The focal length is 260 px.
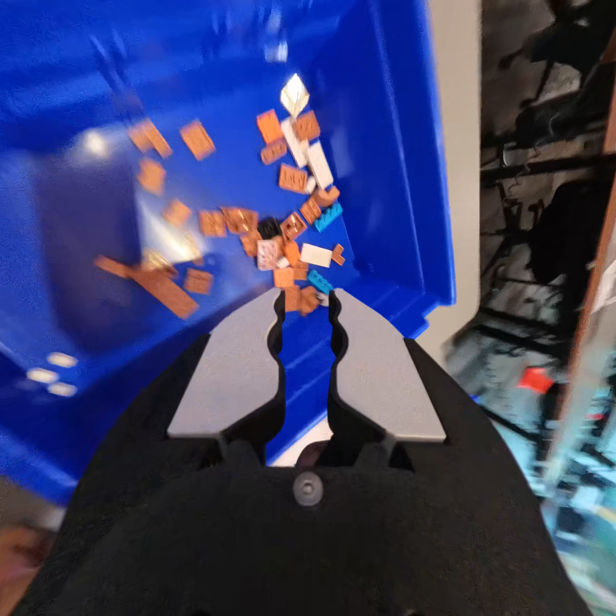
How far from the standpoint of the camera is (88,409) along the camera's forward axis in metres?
0.185

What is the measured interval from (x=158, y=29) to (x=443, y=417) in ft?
0.553

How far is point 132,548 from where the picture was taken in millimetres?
42

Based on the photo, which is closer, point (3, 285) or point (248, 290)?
point (3, 285)

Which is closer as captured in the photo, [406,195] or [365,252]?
[406,195]

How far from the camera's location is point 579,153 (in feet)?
5.013

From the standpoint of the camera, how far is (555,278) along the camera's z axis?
5.236ft

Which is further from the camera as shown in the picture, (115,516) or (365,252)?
(365,252)

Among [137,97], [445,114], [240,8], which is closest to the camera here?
[240,8]

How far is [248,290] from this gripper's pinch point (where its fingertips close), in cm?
9.4

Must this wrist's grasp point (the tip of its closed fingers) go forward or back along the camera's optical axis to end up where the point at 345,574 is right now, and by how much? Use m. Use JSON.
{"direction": "back", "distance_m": 0.104}

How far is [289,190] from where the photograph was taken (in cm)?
21.9

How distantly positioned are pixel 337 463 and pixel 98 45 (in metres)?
0.196

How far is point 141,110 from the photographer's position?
5.80 inches

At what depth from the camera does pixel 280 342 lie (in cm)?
10.8

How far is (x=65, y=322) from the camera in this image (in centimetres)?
16.5

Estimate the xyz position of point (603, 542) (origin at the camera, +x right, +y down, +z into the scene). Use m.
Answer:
(4.339, 3.439, 3.797)

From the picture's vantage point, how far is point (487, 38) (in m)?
1.390

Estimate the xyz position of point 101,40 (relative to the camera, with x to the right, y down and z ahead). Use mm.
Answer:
(-75, -97, 93)

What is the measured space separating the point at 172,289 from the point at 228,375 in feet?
0.450

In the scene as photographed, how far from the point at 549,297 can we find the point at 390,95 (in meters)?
3.352

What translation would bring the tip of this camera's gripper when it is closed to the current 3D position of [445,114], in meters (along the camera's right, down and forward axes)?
(0.158, -0.213, 0.150)

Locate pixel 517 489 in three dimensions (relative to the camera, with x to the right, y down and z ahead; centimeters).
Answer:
(4.4, 3.8, 5.4)

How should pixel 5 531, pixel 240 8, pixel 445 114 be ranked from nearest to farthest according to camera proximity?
1. pixel 240 8
2. pixel 5 531
3. pixel 445 114

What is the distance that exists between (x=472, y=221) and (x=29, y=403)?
0.496 m

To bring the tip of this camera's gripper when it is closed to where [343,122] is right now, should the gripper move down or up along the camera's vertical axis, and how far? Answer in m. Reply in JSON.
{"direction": "up", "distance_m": 0.132}

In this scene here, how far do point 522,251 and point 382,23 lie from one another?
2.520 m
